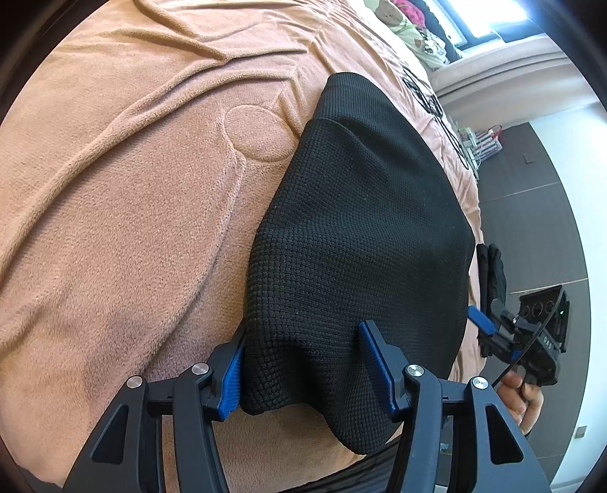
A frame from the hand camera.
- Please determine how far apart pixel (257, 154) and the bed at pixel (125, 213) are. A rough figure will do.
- 9 cm
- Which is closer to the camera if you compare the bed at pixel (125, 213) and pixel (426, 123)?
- The bed at pixel (125, 213)
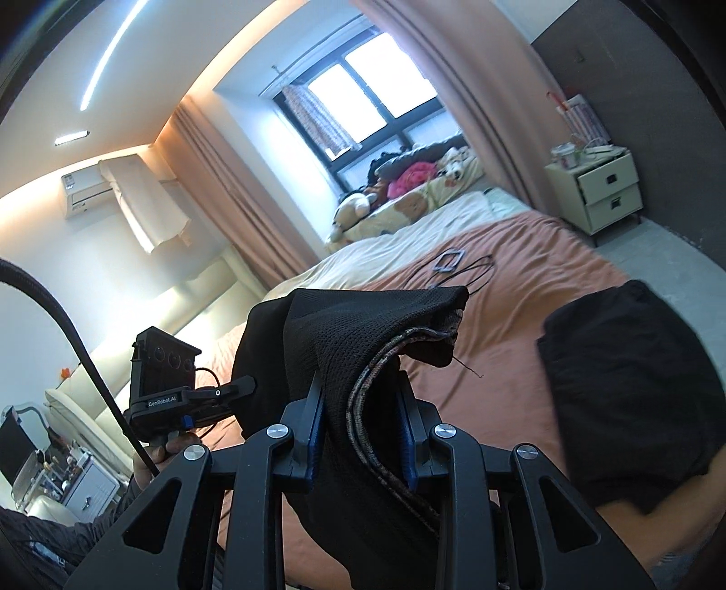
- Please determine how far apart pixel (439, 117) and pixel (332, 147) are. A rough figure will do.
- 95 cm
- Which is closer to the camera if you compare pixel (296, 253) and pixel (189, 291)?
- Pixel (189, 291)
